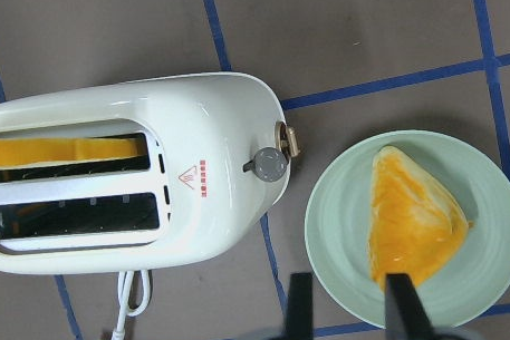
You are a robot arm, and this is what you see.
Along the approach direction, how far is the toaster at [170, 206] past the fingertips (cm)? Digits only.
19.2
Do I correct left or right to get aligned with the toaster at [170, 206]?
left
